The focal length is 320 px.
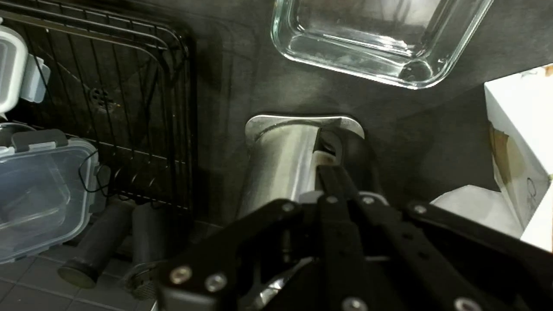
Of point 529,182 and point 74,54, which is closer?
point 529,182

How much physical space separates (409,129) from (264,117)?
19.4 centimetres

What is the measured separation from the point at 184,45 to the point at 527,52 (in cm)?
36.5

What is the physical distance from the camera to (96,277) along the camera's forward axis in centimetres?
47.5

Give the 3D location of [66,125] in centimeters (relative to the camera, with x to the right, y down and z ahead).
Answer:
(-31.9, -4.7, 48.0)

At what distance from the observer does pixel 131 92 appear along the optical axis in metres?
0.425

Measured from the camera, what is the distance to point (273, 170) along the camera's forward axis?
0.377 metres

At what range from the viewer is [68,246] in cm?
54.2

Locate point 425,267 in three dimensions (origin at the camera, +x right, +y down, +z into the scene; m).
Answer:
(0.039, 0.029, 0.083)

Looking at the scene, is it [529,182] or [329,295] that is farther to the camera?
[529,182]

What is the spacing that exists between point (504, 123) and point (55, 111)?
0.575m

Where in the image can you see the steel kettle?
(281,164)

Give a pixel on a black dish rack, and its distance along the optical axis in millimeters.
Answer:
[142,108], 437 millimeters

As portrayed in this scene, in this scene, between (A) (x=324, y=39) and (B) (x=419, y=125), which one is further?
(B) (x=419, y=125)

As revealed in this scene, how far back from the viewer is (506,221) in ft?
1.355

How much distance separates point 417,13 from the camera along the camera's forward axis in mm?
327

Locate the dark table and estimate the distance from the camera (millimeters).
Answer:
[423, 142], 427 millimeters

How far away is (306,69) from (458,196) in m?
0.283

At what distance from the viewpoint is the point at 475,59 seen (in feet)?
1.135

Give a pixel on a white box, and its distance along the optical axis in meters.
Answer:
(522,116), 0.295 meters

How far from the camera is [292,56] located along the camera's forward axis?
32.4 cm
